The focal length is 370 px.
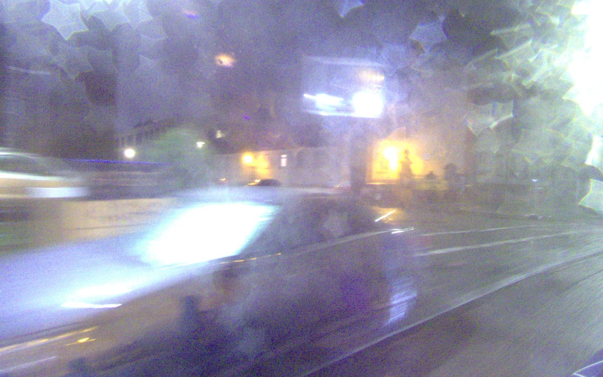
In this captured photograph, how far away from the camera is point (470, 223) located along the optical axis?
1458 cm

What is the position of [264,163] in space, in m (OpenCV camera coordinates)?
(-5.22, -3.44, 52.89)

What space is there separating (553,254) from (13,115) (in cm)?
4294

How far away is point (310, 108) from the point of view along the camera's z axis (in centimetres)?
659

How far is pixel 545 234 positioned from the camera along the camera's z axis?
12.1m

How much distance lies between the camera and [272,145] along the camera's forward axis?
2024 inches

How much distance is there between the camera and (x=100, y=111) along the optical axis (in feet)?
130

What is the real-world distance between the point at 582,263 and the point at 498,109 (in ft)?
101

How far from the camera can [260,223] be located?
137 inches

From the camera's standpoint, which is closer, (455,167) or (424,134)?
(455,167)

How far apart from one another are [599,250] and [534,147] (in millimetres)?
37386

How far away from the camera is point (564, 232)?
1249 cm

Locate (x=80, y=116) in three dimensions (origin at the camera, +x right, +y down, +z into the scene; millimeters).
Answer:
(-23252, -7331, 38428)

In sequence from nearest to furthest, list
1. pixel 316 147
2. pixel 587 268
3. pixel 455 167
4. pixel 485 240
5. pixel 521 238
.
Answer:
pixel 587 268 < pixel 485 240 < pixel 521 238 < pixel 455 167 < pixel 316 147

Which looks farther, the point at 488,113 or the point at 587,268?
the point at 488,113

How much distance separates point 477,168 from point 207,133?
58.7 meters

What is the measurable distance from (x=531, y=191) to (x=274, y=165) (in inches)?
1191

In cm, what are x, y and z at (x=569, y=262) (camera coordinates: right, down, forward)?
(556, 148, 807)

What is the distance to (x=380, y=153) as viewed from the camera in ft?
127

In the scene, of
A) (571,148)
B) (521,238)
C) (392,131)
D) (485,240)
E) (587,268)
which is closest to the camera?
(587,268)

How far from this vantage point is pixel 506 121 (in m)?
36.0

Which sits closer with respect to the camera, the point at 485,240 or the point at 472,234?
the point at 485,240

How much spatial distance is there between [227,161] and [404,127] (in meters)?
33.1
